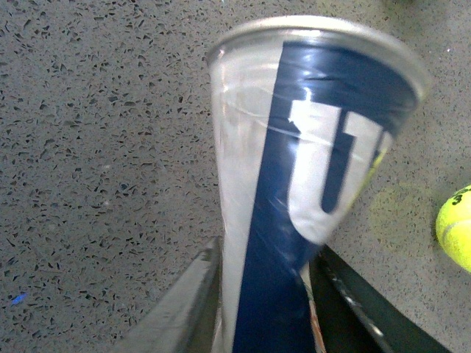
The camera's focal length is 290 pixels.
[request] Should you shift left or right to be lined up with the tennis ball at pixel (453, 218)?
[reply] right
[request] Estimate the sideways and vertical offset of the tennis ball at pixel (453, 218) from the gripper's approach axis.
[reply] right by 142 mm and down by 54 mm
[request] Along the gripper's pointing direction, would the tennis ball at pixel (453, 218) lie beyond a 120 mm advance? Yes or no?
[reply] no
